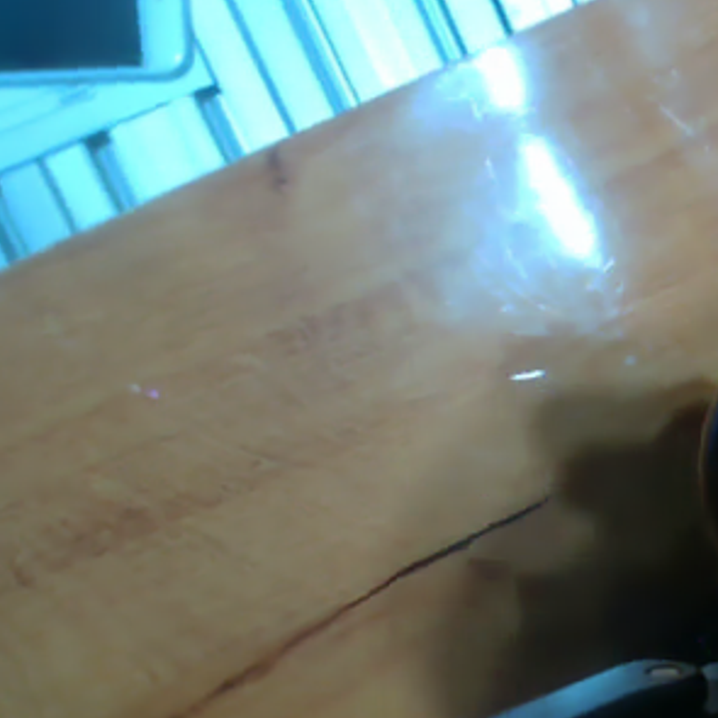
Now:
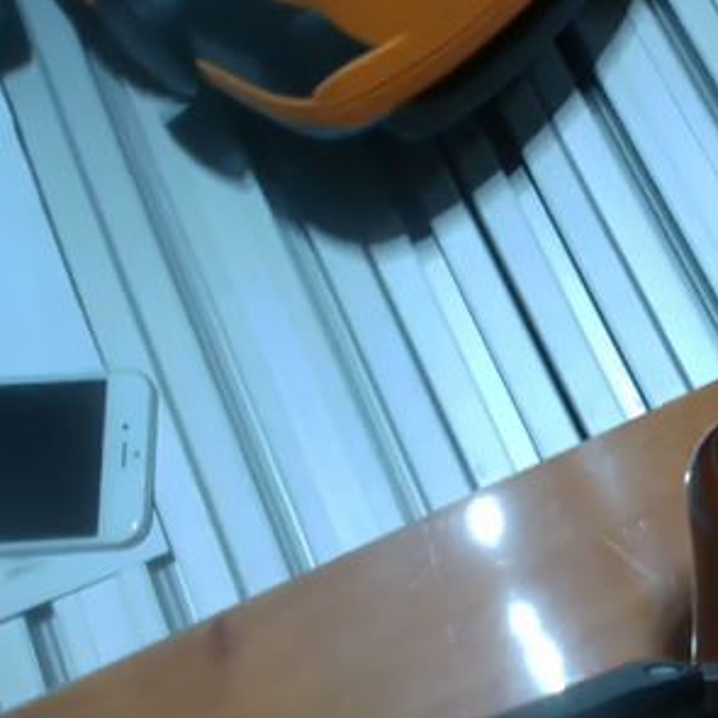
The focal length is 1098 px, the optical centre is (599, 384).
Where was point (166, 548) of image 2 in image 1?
[210, 80]
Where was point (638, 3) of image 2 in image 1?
out of view
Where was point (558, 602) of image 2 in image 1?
[590, 148]
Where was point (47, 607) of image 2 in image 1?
[103, 134]
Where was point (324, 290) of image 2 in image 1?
out of view
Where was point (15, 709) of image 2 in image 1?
[92, 229]
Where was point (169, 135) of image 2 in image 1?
out of view
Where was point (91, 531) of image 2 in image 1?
[135, 61]
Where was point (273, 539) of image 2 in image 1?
[315, 75]
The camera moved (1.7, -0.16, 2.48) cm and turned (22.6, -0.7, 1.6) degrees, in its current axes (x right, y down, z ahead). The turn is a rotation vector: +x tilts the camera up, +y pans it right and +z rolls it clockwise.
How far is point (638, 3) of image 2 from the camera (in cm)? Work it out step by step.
Same point in image 1: out of view, so can't triangulate
Depth ~ 48.5 cm
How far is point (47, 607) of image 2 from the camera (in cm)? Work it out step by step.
Same point in image 1: (103, 134)
Lens distortion: small
Without the rotation = (103, 134) rotated by (-22.6, 0.7, -1.6) degrees = (123, 587)
Disparity in x = 123 - 47 = 76 px
Pixels from centre = 123 - 599 = -476 px
Depth = (focal length * move right - pixels from centre * move ahead) / disparity = (1098 * 1.7 - (-476) * 2.48) / 76 = (1866.6 - (-1180.48)) / 76 = 3047.08 / 76 = 40.1 cm
